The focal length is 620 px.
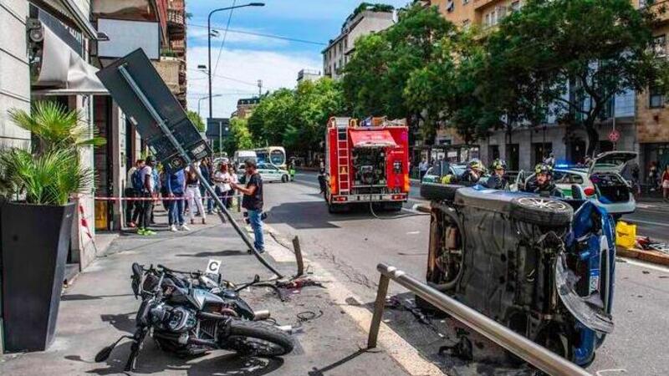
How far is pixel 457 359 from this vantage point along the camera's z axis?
211 inches

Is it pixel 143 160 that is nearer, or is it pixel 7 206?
pixel 7 206

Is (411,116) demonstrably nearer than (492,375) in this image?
No

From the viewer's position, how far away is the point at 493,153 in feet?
154

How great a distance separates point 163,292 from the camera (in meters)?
5.18

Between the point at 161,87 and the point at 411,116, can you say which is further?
the point at 411,116

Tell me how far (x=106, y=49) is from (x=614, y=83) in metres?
24.7

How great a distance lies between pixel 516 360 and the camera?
16.7 feet

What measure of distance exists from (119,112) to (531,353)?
12.5m

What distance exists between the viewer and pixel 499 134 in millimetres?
45500

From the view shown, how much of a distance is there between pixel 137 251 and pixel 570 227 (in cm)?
799

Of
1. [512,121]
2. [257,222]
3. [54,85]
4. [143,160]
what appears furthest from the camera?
[512,121]

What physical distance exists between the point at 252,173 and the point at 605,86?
24.1 meters

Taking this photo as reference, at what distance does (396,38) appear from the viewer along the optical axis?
47.7m

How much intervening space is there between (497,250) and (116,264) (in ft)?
20.6

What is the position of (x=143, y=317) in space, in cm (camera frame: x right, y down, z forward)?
(-149, 101, 486)

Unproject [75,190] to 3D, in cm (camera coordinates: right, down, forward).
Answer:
(-222, 3, 535)

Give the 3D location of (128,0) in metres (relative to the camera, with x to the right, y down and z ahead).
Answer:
(-3.95, -3.60, 11.98)

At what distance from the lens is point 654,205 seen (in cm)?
2375

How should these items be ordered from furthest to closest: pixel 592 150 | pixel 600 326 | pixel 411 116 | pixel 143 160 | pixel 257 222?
pixel 411 116 > pixel 592 150 > pixel 143 160 > pixel 257 222 > pixel 600 326

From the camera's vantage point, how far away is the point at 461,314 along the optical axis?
3744 millimetres

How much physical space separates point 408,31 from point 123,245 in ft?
126

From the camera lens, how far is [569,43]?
2830 cm
